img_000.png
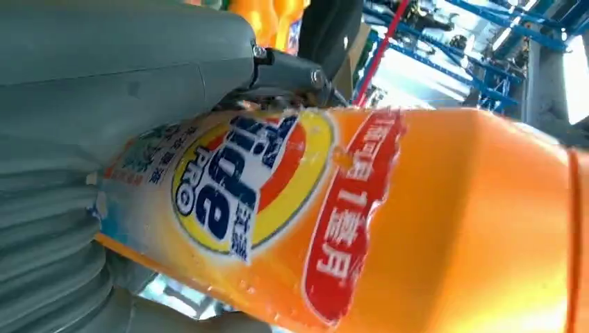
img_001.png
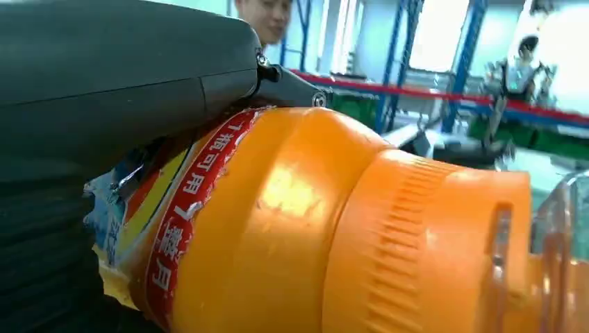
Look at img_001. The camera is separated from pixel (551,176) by 70.0 centimeters.
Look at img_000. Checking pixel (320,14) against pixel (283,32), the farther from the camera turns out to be pixel (320,14).
